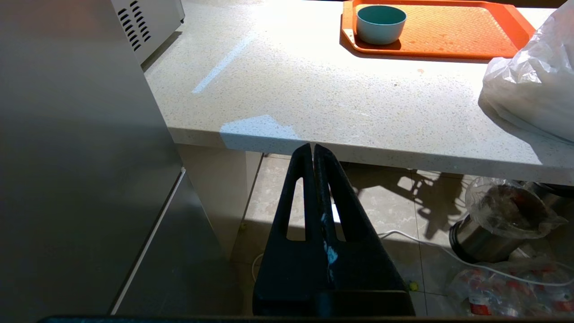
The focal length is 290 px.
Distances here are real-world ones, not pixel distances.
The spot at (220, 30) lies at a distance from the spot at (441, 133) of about 20.1 inches.
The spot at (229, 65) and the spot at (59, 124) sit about 13.9 inches from each other.
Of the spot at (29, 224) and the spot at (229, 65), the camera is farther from the spot at (229, 65).
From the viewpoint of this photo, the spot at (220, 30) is 25.9 inches away.
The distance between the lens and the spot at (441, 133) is 16.2 inches.
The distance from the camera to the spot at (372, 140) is 16.1 inches.
